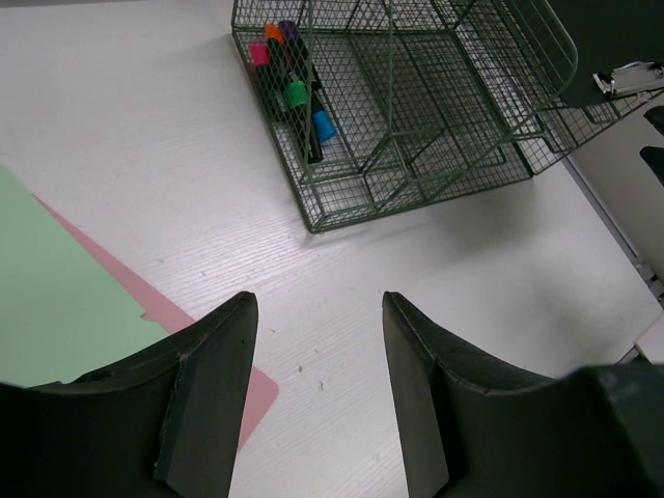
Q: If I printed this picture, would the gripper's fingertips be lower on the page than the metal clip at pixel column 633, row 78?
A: Yes
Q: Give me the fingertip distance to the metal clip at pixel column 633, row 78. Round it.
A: Approx. 0.42 metres
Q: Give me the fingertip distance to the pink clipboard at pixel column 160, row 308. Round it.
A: Approx. 0.28 metres
